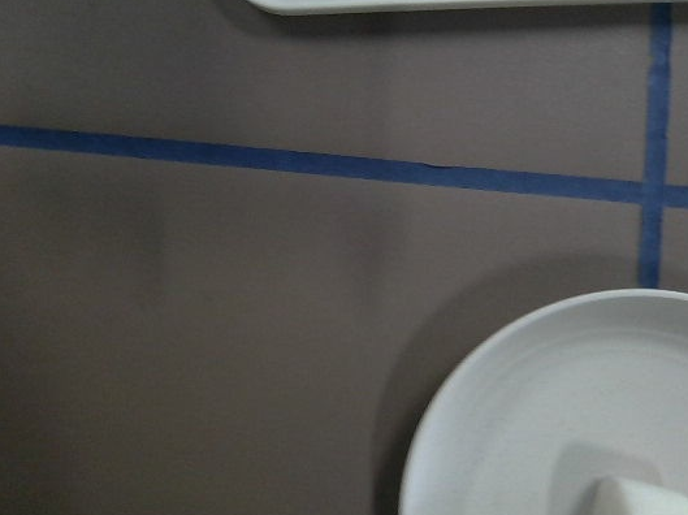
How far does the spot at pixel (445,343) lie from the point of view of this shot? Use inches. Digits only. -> 10.9
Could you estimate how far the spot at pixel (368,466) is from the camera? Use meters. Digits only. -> 0.278
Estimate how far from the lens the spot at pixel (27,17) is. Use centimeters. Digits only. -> 29.2
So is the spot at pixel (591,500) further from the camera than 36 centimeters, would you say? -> Nope.
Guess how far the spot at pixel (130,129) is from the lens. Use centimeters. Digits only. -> 28.8
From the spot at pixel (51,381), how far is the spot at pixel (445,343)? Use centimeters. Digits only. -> 18.7
